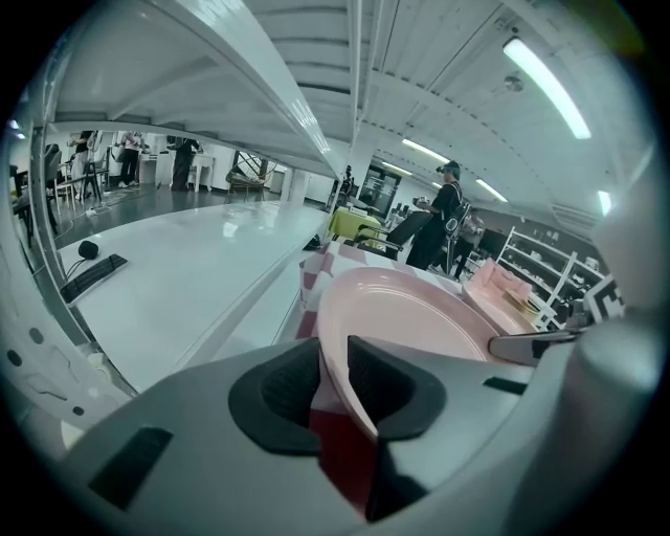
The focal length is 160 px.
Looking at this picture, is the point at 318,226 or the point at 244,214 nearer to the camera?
the point at 244,214

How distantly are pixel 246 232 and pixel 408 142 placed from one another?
389.9 centimetres

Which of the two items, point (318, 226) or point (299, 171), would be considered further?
point (299, 171)

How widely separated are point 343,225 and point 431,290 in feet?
6.331

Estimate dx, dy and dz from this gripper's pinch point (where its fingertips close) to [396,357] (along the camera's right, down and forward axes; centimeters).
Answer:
(2.5, -0.5, -4.0)

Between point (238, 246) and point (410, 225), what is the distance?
129.4 cm

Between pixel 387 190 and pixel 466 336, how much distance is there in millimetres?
5834

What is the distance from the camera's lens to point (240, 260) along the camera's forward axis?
0.400 meters

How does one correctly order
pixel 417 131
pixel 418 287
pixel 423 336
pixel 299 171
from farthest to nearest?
pixel 417 131 > pixel 299 171 > pixel 418 287 > pixel 423 336

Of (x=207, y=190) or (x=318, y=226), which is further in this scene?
(x=207, y=190)

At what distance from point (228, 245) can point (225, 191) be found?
3490mm

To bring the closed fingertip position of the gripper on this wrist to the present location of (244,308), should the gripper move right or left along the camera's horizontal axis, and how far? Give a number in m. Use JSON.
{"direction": "left", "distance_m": 0.186}

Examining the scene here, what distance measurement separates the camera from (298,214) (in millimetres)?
1221

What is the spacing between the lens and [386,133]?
3359 millimetres

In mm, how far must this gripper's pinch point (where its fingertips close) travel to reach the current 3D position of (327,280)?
120

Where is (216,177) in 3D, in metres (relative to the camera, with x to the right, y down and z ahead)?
(-2.463, -1.811, 2.664)

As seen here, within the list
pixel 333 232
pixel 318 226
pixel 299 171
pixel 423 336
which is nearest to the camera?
pixel 423 336

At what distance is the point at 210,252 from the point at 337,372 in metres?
0.455

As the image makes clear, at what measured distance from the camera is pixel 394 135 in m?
3.329

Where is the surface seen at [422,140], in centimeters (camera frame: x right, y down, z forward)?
(223.5, -302.2, 301.2)

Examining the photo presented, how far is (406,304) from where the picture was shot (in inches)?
7.55

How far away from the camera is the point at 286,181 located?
1.691 metres

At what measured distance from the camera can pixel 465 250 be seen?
9.805ft

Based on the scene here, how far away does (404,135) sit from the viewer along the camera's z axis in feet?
10.284

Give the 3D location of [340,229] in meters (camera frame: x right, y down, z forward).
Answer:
(0.115, -0.442, 2.094)

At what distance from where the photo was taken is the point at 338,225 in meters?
2.073

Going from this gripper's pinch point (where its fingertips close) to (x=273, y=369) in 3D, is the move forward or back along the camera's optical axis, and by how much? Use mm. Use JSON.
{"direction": "back", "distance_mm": 48}
